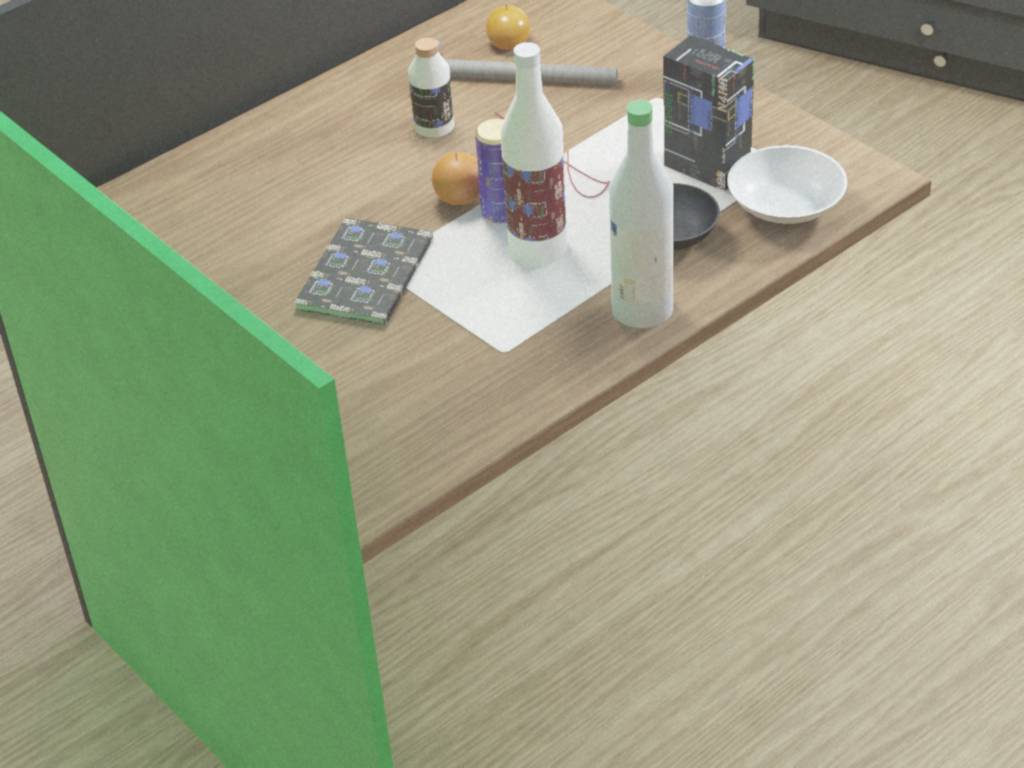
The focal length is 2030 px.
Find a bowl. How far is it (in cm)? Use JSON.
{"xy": [787, 183], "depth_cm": 268.8}
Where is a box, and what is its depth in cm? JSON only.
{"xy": [706, 110], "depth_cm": 262.4}
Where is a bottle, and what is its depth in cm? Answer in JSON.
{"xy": [430, 90], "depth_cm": 276.6}
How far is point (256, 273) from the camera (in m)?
2.618
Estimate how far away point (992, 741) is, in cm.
297.6
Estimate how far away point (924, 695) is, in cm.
304.5
